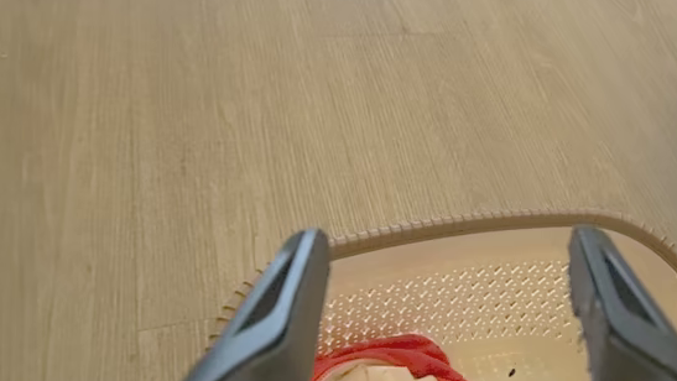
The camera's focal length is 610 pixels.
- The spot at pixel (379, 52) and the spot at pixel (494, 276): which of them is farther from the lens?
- the spot at pixel (379, 52)
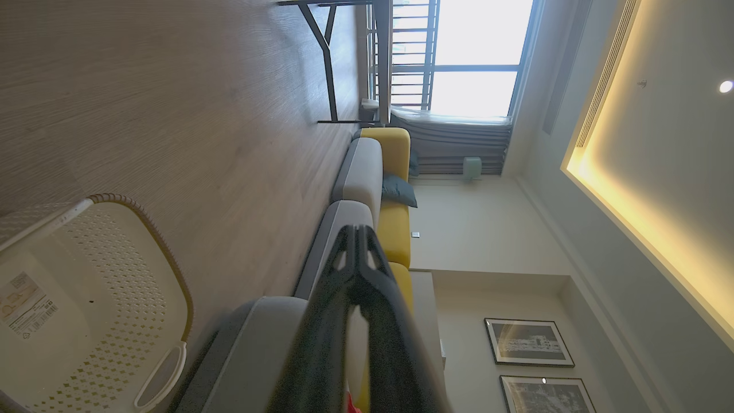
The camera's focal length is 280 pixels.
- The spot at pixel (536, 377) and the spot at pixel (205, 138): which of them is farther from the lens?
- the spot at pixel (536, 377)
